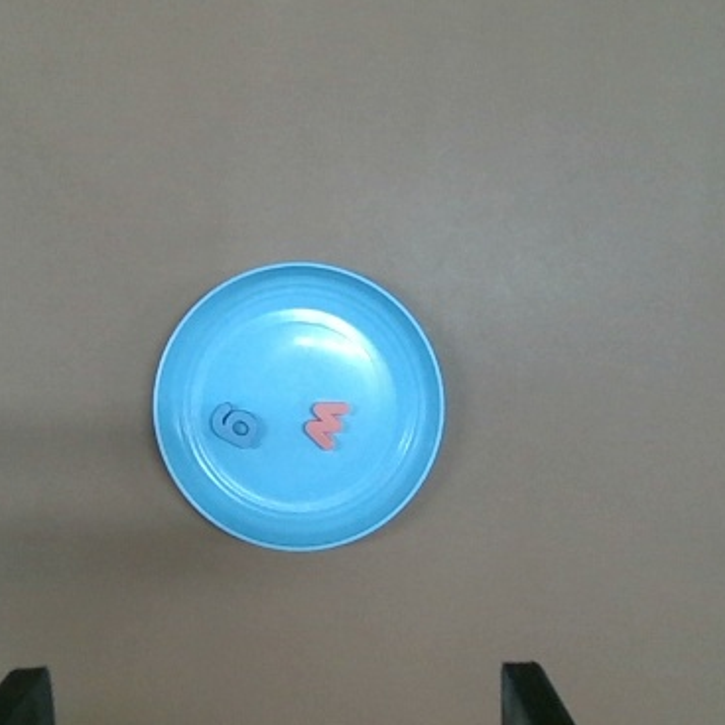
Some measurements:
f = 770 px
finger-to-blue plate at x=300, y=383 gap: 0.376 m
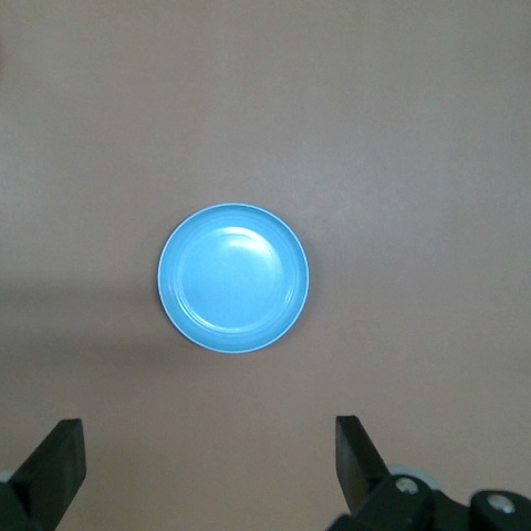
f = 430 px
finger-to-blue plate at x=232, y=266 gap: 0.416 m
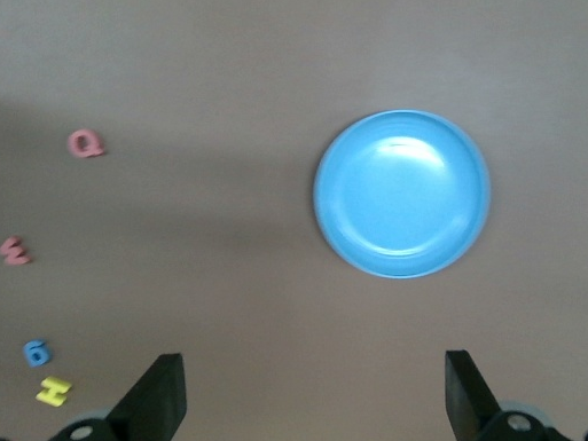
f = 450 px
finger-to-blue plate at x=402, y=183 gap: 0.376 m
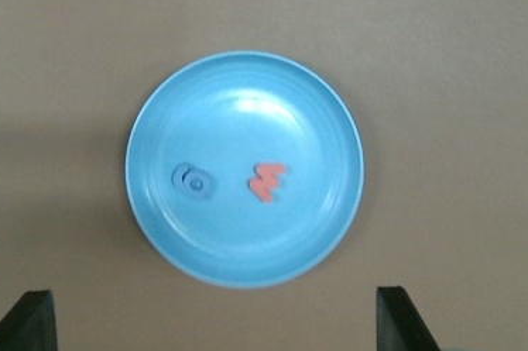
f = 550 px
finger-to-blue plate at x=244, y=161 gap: 0.305 m
